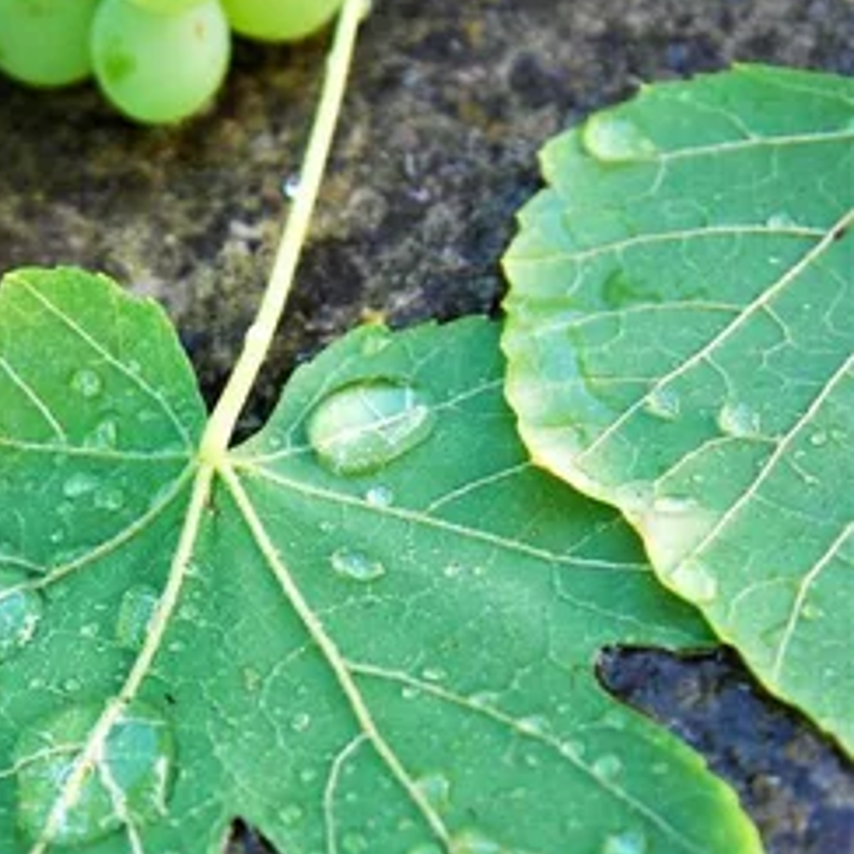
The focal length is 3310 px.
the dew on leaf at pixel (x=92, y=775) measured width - 1.2 cm
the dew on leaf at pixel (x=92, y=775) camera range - 23.9 cm
